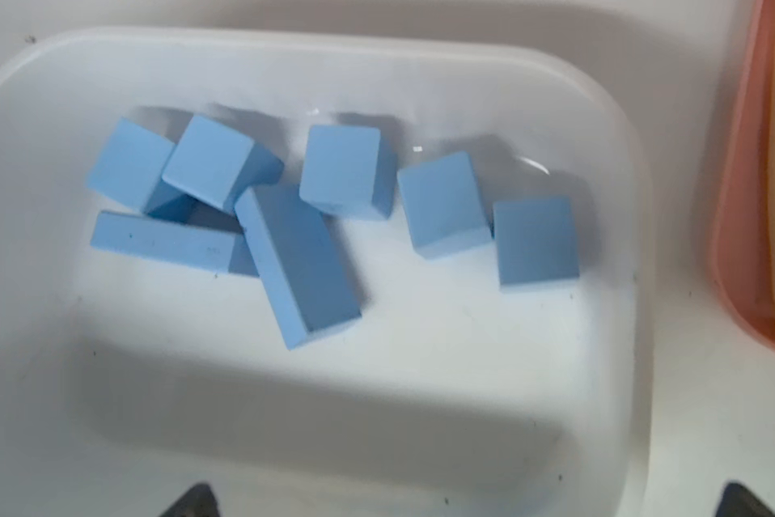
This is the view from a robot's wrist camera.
Pick the bigger one in real life: the blue block at [302, 269] or the white tray at [420, 458]. Answer in JSON.
Answer: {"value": "white tray"}
So in this shot, is the white tray at [420, 458] right or left of the blue block at [302, 269]? Answer in JSON.
Answer: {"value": "right"}
The blue cube at [442, 198] is fixed in place; which horizontal direction should the blue block at [302, 269] be shifted to reach it? Answer in JSON.
Answer: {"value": "right"}
For reaching the white tray at [420, 458], does the blue block at [302, 269] go up or down in the picture? Answer in JSON.
Answer: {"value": "down"}
